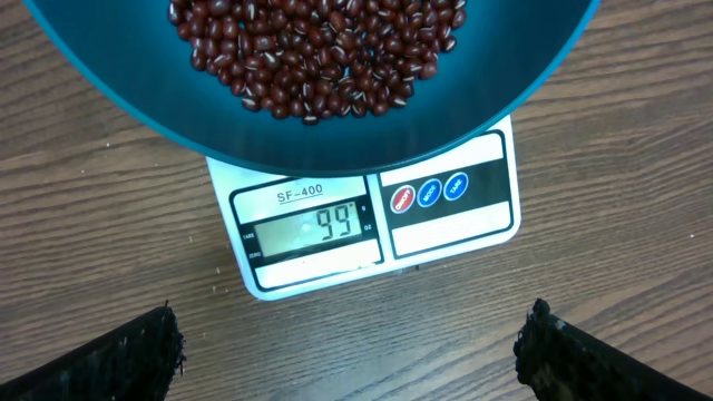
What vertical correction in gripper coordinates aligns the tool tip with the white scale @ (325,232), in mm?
Shift 24 millimetres down.

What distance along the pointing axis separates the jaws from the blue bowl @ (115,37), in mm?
Around 52 millimetres forward.

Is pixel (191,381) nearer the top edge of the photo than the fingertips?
No.

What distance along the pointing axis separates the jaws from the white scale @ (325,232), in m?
0.090 metres in the pointing direction.

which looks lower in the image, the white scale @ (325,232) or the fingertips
The fingertips are lower in the image.

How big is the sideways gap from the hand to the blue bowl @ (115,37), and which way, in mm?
About 75 millimetres to the left.

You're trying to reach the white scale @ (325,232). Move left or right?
Confirmed: left.

